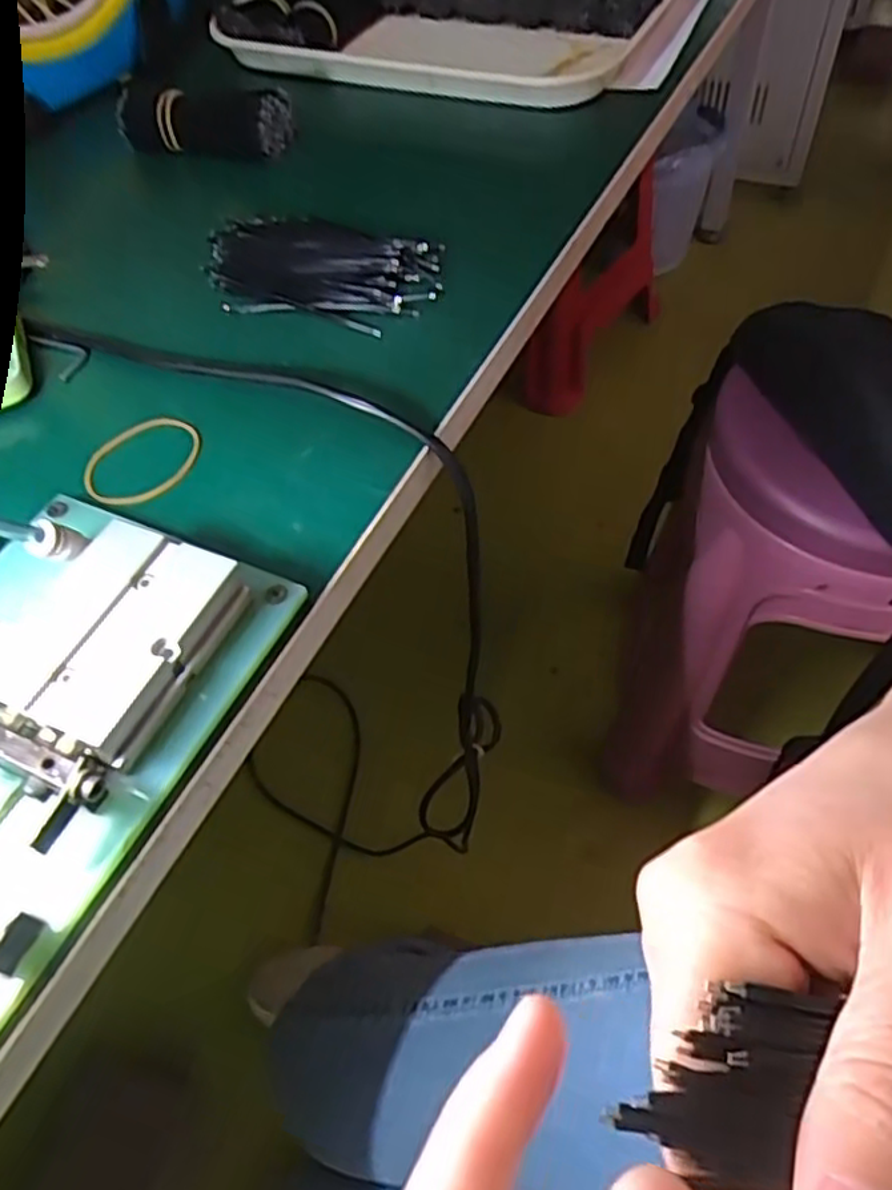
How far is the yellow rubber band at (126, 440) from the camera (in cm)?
35.1
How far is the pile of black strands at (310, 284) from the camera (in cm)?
41.8
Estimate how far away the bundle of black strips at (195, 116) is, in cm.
50.4
